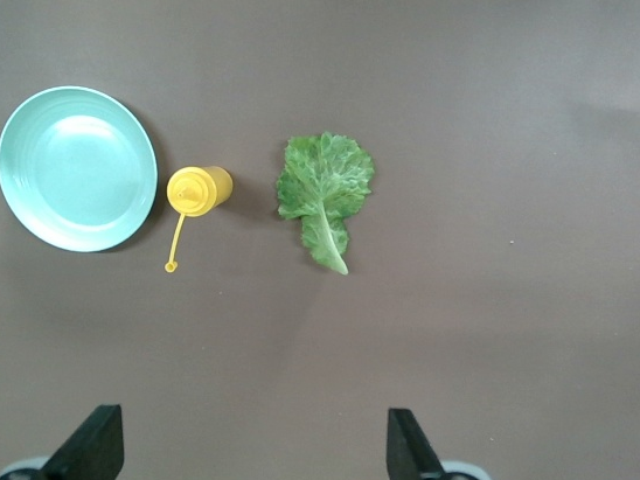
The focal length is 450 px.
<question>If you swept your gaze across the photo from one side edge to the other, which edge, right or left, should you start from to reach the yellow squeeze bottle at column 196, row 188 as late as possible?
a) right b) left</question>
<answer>a</answer>
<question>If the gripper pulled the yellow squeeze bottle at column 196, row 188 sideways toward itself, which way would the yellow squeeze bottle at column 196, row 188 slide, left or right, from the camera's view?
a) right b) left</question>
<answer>a</answer>
